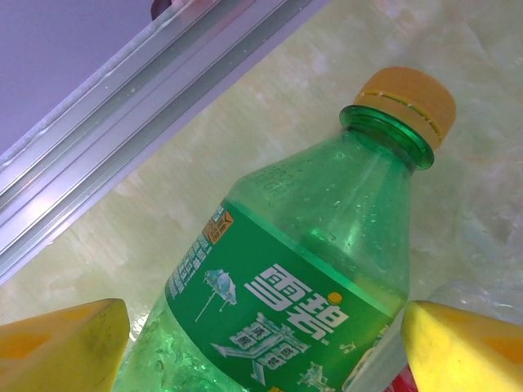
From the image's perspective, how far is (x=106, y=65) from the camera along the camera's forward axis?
180 mm

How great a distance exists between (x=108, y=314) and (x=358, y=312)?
0.07m

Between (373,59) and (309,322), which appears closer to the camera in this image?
(309,322)

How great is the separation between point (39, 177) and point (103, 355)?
0.12 meters

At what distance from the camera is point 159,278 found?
132mm

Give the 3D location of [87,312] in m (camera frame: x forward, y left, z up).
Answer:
(0.080, 0.044, -0.029)

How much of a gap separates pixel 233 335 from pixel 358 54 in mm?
120

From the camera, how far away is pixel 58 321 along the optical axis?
75mm

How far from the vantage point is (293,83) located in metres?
0.14

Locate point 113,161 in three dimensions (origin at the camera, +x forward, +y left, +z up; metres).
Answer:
(0.148, 0.068, 0.016)

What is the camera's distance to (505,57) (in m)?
0.14

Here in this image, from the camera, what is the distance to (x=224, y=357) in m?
0.08

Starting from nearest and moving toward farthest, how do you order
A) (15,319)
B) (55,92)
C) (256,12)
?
(15,319) < (256,12) < (55,92)

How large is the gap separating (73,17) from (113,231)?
10.4 centimetres

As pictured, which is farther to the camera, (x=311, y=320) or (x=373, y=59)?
(x=373, y=59)

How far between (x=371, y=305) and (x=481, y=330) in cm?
2.4

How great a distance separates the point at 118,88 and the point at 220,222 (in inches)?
4.95

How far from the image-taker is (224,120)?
135 mm

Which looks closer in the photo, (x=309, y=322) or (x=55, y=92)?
(x=309, y=322)

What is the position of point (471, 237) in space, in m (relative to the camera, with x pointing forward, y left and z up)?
(0.131, -0.087, -0.017)

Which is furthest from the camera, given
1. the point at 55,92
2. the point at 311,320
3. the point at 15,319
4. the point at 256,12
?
the point at 55,92

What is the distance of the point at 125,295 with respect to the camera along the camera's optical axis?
0.434 feet

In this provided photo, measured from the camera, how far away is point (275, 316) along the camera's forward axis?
80 mm
